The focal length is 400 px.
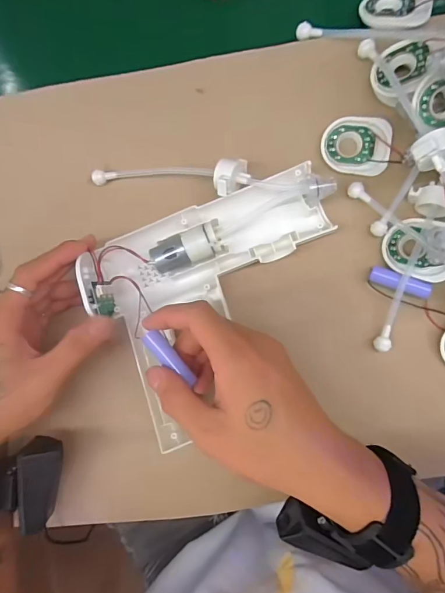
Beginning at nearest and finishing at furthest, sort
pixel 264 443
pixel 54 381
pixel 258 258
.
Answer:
pixel 264 443
pixel 54 381
pixel 258 258

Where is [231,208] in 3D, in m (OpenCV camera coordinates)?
(0.008, -0.076, 0.345)

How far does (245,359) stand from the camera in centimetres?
24.3

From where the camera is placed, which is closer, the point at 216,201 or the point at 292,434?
the point at 292,434

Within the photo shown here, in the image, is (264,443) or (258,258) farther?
(258,258)

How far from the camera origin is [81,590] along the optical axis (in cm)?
70.0

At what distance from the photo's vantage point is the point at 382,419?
35.1cm

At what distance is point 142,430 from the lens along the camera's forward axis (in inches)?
14.23

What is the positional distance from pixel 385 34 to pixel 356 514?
36.9 cm

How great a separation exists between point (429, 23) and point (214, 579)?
49.5 cm

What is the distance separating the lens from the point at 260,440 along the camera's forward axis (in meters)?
0.238

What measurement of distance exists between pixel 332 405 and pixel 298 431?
133 millimetres

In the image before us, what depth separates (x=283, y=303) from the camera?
363mm

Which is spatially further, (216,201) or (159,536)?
(159,536)

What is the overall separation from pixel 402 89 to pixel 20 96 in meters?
0.307

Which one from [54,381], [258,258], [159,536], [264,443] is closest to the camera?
[264,443]

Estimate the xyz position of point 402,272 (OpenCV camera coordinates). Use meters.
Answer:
(0.148, -0.019, 0.326)

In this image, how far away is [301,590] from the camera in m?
0.305

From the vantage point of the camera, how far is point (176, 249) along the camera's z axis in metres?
0.331

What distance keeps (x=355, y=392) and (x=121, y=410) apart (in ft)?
0.691

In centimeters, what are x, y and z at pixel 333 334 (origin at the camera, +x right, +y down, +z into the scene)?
(9.8, 3.3, 35.2)

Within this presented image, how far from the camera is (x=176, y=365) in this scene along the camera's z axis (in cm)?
28.5
